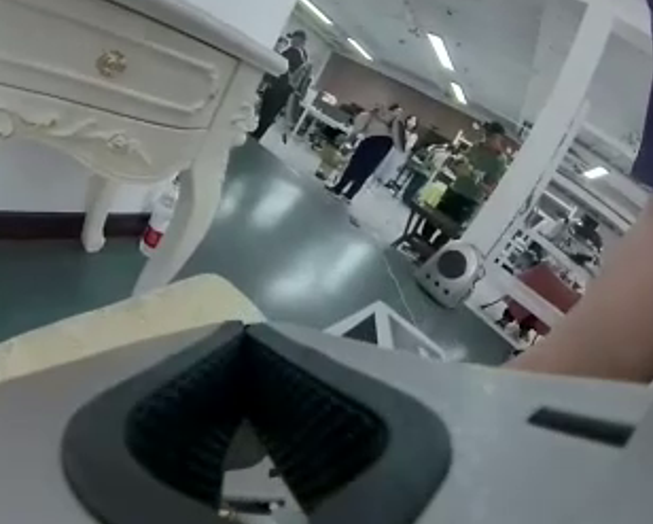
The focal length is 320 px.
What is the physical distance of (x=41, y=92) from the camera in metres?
0.215

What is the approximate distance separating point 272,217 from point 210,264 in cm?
78.8

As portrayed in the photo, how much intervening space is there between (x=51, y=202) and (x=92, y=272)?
9.84 inches

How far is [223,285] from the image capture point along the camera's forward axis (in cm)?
49.9

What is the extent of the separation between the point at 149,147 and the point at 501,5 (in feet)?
12.023

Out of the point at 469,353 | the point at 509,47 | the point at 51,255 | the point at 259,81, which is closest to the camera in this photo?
the point at 259,81

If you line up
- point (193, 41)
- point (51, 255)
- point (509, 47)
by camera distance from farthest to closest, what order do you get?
point (509, 47) → point (51, 255) → point (193, 41)

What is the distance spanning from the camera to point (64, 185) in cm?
70.8

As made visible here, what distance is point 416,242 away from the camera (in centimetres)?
298.1

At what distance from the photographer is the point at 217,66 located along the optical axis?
356 mm

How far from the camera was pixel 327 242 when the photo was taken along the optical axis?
2176mm

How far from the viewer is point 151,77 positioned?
0.291m

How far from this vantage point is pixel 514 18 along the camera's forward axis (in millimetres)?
2545

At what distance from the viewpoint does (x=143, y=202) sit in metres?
0.968

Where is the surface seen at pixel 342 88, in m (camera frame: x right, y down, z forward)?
(0.391, -2.930, 5.024)

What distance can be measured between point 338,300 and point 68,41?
61.23 inches

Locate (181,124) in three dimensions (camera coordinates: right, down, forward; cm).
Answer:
(-19.3, -18.3, 37.3)

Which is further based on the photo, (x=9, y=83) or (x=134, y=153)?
(x=134, y=153)

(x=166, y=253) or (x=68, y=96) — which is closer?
(x=68, y=96)

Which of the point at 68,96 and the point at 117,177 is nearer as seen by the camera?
the point at 68,96

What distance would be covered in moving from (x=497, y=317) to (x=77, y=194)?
3391 millimetres

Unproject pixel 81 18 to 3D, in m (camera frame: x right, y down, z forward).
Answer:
(-0.234, -0.233, 0.190)

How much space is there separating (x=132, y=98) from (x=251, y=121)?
0.235 m
